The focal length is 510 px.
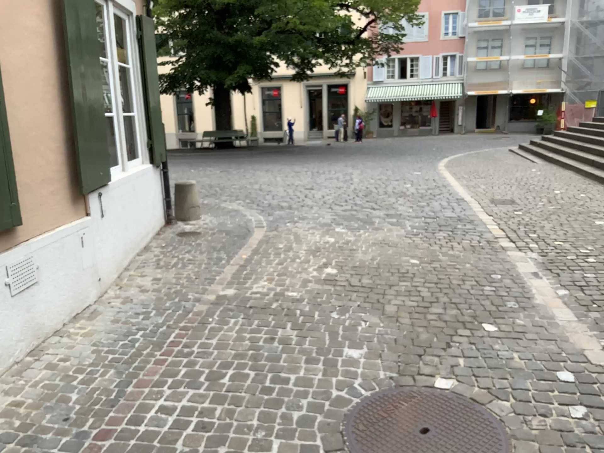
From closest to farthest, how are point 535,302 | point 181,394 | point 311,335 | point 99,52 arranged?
point 181,394
point 311,335
point 535,302
point 99,52

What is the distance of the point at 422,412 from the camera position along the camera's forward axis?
94.2 inches

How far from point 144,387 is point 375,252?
2.77 m

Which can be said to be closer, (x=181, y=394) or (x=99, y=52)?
(x=181, y=394)

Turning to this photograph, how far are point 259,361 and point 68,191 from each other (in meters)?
1.79

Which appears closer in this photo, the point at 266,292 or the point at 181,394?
the point at 181,394

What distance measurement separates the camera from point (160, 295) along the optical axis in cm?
389

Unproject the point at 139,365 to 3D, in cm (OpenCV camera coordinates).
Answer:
(-90, 79, 289)

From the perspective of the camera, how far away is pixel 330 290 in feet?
13.1

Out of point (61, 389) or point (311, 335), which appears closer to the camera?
point (61, 389)

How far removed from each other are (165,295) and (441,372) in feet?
7.04

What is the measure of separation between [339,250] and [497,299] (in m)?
1.66

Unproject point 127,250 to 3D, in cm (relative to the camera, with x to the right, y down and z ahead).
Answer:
(-155, 21, 464)

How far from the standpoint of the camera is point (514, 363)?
2.82m

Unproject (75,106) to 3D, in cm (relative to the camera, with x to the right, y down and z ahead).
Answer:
(-172, -93, 393)

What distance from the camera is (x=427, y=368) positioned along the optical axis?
2807mm

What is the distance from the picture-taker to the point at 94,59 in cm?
439

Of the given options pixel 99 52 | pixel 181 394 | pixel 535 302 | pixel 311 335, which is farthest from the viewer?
pixel 99 52

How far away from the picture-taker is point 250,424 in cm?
235

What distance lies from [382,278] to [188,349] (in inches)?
71.6

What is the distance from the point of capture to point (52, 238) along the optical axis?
325cm

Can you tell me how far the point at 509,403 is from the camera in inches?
96.2

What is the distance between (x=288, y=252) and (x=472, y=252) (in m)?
1.75
